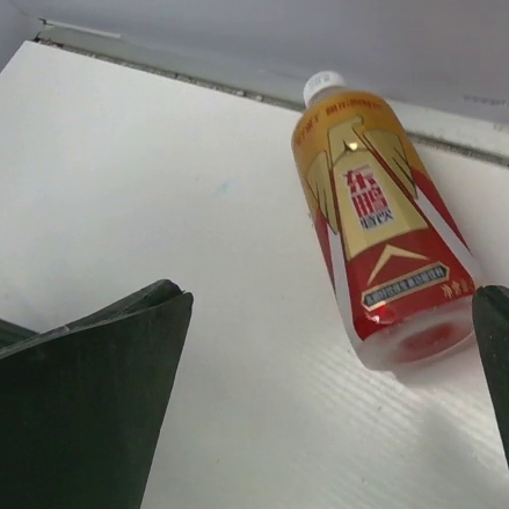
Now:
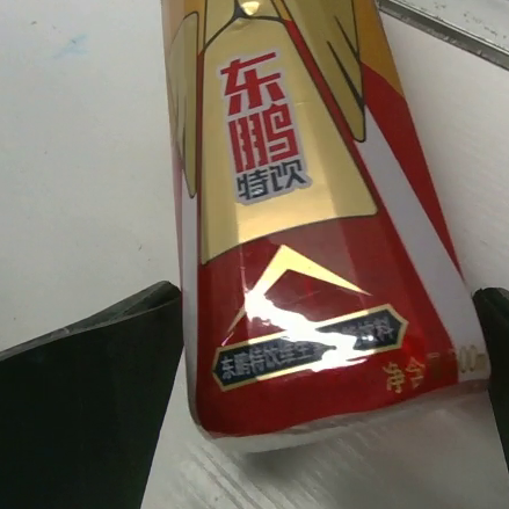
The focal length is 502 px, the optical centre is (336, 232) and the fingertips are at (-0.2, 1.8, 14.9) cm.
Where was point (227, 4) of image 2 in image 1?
[340, 145]
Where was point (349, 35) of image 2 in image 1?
[401, 154]
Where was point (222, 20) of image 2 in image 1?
[339, 153]
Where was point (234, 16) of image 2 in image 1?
[345, 150]
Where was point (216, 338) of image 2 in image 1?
[361, 288]
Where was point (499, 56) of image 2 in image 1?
[481, 153]
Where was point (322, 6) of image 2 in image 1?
[387, 142]
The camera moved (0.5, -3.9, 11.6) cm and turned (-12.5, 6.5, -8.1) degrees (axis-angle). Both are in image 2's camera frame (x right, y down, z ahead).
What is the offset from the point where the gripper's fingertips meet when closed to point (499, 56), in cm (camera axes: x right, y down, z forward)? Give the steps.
Same point in image 1: (481, 153)
Lens distortion: small
Without the rotation = (481, 153) rotated by (12.5, -6.5, 8.1) degrees = (445, 58)
Shift in x = 445 - 499 = -54 px
Pixels from centre = 445 - 336 = 109 px
Depth = (focal length * move right - pixels from centre * move ahead) / shift = (502 * 0.5 - 109 * 11.6) / (-54) = (251 - 1264.4) / (-54) = -1013.4 / (-54) = 18.8 cm
Right of the camera = (x - centre x) * depth / focal length = (499 - 336) * 18.8 / 502 = 6.1 cm
Down from the camera = (y - centre y) * depth / focal length = (56 - 232) * 18.8 / 502 = -6.6 cm
Offset = (right, down, depth) - fingertips = (6.1, -6.6, 18.8) - (-0.2, 1.8, 14.9) = (6.3, -8.4, 3.9) cm
Between the fingers? no
